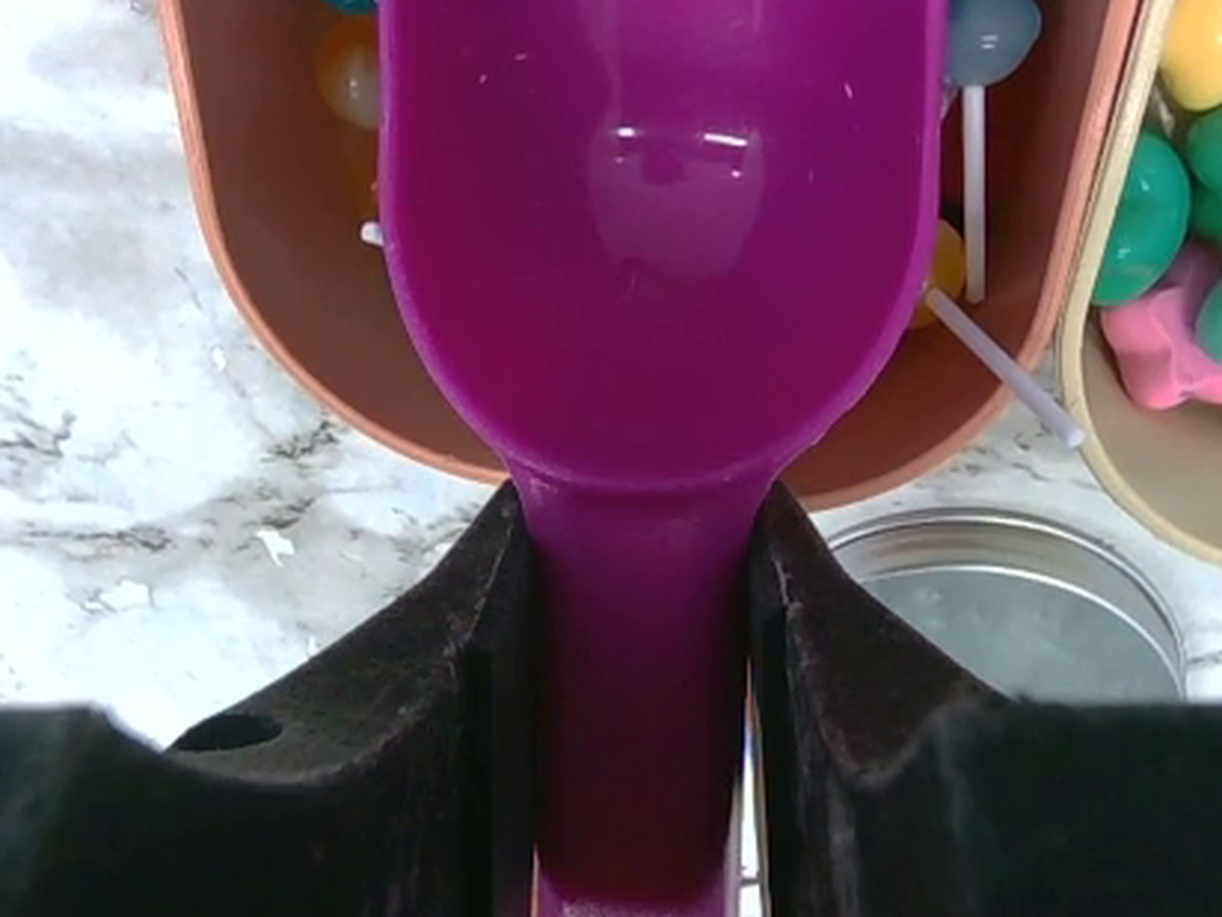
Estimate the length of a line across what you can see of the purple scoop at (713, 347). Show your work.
Real size ≈ 5.0 cm
Opposite edges: (416, 347), (891, 347)
Size in pixels = 891 - 416 = 475 px
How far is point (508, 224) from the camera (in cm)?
13.5
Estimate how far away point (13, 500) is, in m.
0.233
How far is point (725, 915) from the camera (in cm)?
12.6
